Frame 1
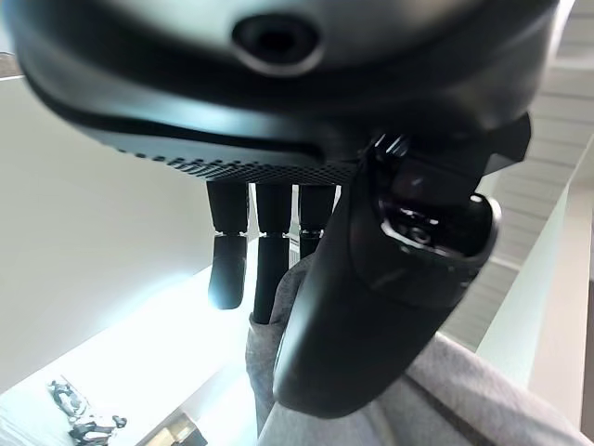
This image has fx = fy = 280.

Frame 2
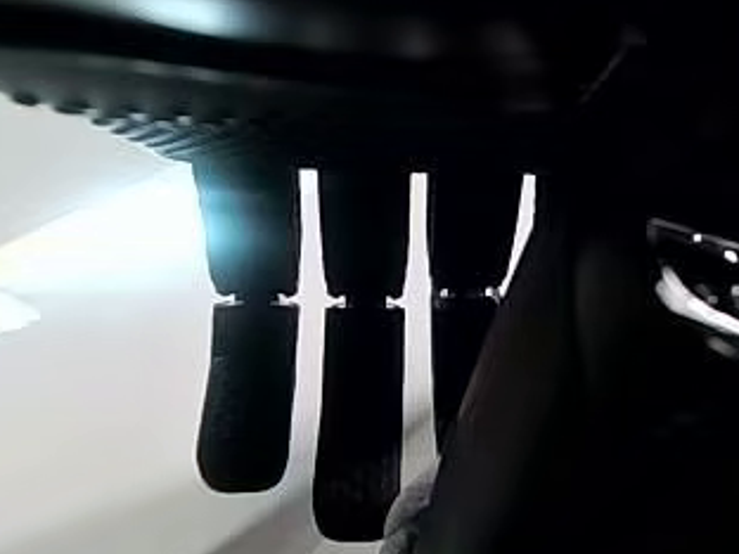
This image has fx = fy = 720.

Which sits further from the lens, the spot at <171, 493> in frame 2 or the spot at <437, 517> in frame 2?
the spot at <171, 493> in frame 2
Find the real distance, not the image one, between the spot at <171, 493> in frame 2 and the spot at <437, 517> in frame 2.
roughly 86 mm
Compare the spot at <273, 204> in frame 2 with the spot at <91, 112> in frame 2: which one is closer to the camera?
the spot at <91, 112> in frame 2
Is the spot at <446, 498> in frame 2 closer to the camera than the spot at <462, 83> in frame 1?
no
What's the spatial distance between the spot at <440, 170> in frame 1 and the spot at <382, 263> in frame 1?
roughly 24 mm
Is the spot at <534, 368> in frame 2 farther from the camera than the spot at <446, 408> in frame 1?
no
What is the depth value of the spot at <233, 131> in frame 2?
roughly 79 mm
